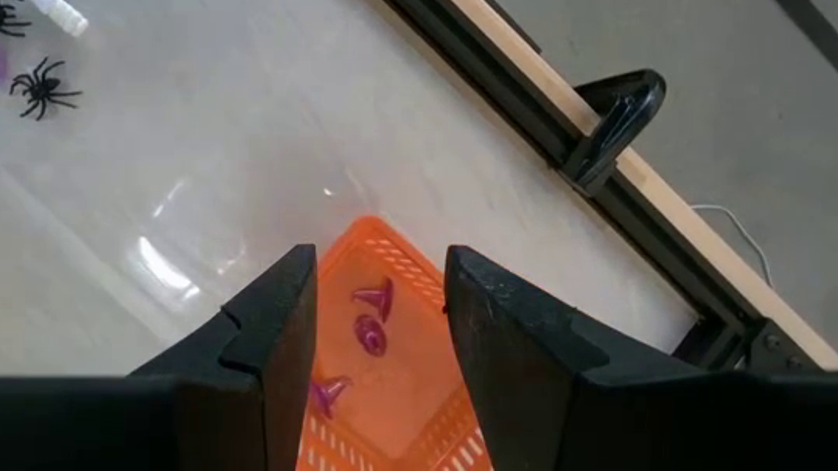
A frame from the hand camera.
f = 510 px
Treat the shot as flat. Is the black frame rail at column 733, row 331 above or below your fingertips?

In the shot, the black frame rail at column 733, row 331 is below the fingertips.

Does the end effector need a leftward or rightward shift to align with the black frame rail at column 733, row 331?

I'd say right.

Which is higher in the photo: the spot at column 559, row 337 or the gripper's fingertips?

In the photo, the gripper's fingertips appear higher than the spot at column 559, row 337.

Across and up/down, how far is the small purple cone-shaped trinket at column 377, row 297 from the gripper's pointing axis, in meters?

Move the gripper 0.007 meters right and 0.100 meters down.

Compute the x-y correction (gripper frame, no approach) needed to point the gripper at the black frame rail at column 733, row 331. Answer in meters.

To center the black frame rail at column 733, row 331 on the tool axis, the gripper moves 0.219 meters right and 0.129 meters down.

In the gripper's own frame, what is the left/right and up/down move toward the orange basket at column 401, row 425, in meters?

To line the gripper up with the orange basket at column 401, row 425 in its own frame, it should move 0.021 meters right and 0.170 meters down.

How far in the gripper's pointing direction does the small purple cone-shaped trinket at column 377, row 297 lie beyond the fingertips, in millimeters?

It's 146 millimeters.

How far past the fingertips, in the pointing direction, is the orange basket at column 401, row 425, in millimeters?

Looks like 124 millimeters.

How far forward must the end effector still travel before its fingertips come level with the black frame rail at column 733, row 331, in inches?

6.0 inches.

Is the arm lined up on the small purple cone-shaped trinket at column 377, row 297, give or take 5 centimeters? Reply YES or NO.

NO.

